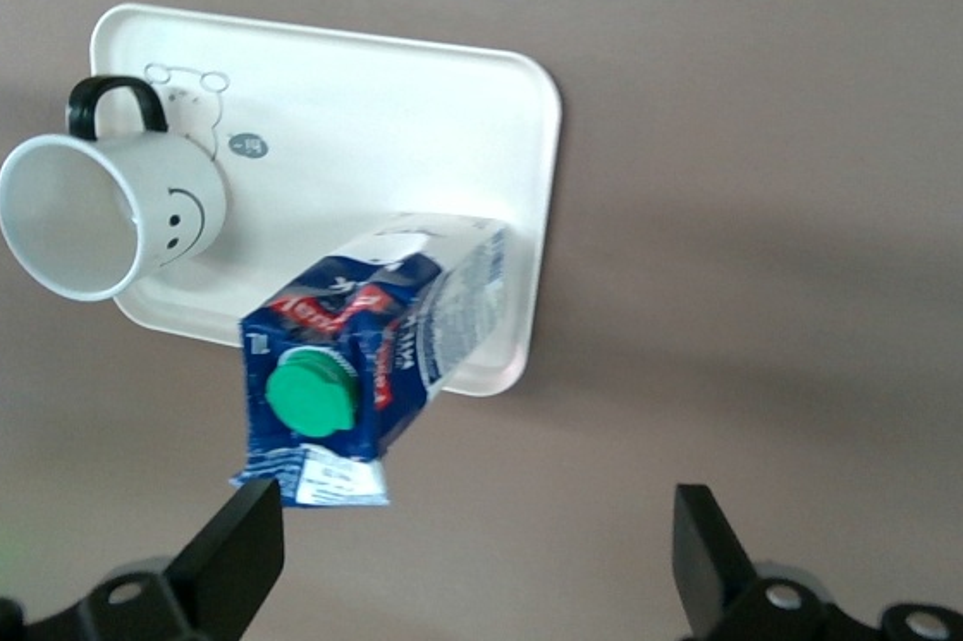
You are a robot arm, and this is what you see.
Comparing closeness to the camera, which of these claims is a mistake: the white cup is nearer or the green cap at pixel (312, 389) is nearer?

The white cup is nearer.

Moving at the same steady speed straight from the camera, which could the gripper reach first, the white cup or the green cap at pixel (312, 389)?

The green cap.

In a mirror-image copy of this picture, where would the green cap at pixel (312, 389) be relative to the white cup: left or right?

Left.

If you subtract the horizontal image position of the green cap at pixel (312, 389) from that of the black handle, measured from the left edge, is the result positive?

No.

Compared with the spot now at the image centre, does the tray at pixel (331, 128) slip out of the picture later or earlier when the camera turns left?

Later.

